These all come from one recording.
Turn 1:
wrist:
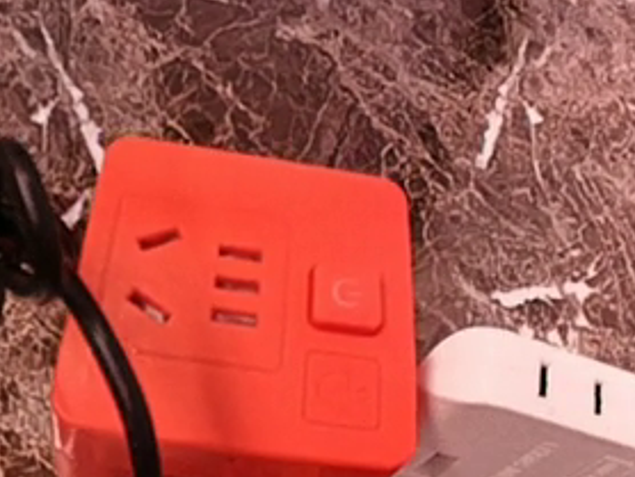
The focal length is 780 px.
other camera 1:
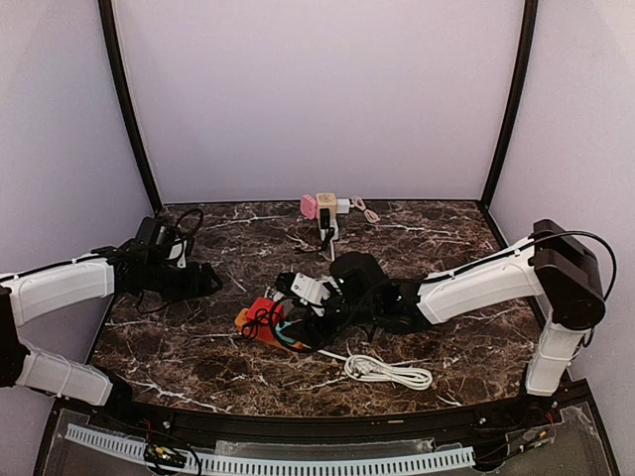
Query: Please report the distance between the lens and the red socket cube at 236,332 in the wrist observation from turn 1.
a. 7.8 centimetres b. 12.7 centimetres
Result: b.
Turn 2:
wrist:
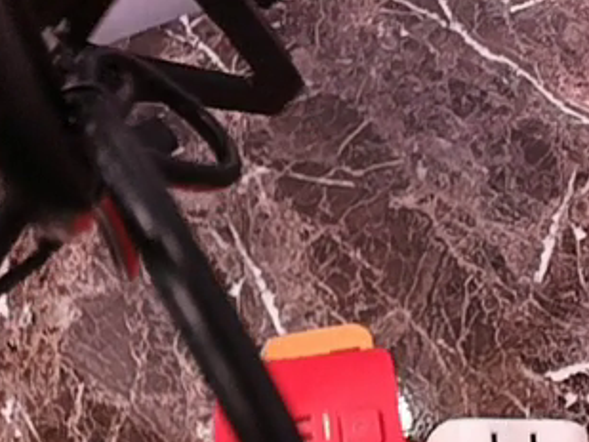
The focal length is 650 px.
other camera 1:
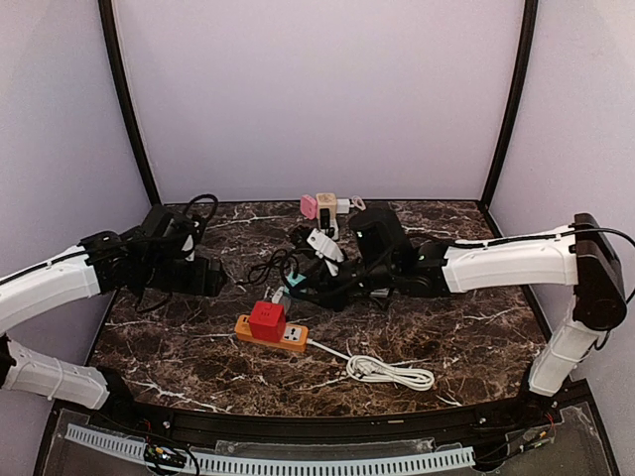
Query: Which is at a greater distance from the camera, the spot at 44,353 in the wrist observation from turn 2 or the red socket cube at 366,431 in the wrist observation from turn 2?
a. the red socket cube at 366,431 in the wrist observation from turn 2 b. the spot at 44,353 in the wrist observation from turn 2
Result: b.
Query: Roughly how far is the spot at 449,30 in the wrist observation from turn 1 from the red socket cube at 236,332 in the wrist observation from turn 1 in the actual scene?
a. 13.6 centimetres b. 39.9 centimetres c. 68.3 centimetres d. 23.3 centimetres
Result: d.
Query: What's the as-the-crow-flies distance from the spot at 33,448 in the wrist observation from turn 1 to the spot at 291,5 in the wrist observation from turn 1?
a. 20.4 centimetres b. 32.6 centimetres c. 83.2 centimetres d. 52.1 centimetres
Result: a.
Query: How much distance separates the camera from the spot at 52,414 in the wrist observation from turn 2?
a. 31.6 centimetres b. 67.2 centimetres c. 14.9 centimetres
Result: a.
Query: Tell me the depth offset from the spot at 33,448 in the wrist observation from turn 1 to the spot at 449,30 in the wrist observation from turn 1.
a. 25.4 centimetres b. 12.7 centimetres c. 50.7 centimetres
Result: b.
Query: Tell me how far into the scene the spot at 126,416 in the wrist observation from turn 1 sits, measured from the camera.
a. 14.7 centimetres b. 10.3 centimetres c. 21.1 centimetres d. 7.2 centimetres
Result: b.
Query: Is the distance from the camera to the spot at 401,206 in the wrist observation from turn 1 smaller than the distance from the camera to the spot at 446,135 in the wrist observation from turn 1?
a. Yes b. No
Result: a.
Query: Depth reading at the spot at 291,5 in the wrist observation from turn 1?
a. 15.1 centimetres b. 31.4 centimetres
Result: b.
